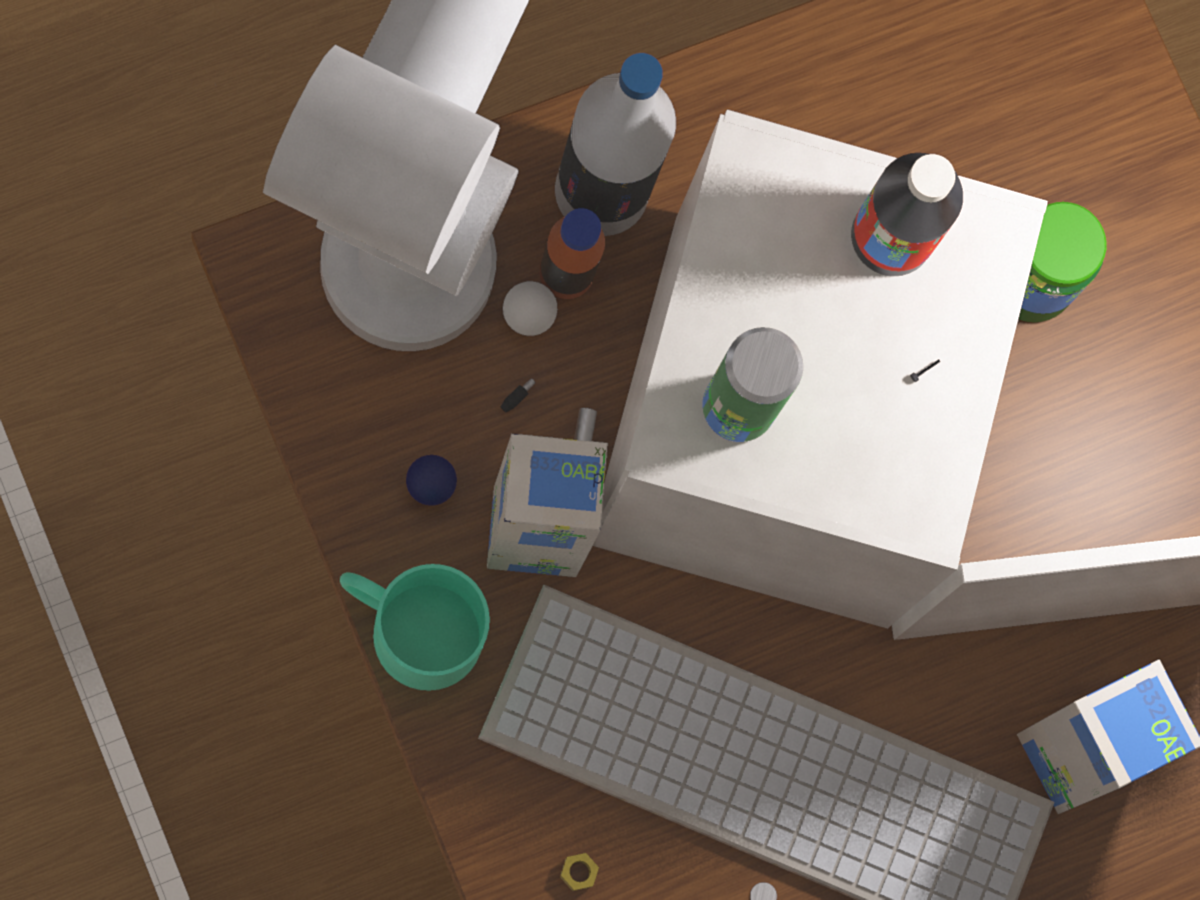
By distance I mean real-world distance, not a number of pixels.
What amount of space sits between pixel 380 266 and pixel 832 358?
370 millimetres

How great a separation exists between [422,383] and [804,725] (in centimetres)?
40.4

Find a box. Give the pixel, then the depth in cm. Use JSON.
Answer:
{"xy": [1110, 738], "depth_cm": 243.2}

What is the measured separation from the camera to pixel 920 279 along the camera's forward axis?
240.5 centimetres

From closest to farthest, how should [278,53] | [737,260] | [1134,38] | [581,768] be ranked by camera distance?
[737,260]
[581,768]
[1134,38]
[278,53]

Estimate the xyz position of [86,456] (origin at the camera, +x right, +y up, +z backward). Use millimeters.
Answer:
(-527, -7, -3421)

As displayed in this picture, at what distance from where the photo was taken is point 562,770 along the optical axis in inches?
101.24

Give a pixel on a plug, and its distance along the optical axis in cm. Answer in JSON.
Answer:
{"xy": [516, 396], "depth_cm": 263.1}

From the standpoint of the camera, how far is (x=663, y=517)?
2454mm

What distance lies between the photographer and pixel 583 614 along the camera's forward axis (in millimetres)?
2594

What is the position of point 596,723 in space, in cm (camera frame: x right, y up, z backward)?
(-0.3, -21.2, -258.1)

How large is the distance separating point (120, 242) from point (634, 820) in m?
1.149

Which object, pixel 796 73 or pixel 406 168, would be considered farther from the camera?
pixel 796 73

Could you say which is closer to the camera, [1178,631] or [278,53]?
[1178,631]

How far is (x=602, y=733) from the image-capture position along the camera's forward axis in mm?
2577

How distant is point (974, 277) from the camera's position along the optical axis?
2409 millimetres

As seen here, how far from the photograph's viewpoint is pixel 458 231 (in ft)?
7.912

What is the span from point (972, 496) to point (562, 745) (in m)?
0.404

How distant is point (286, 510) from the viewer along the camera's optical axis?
11.252 ft
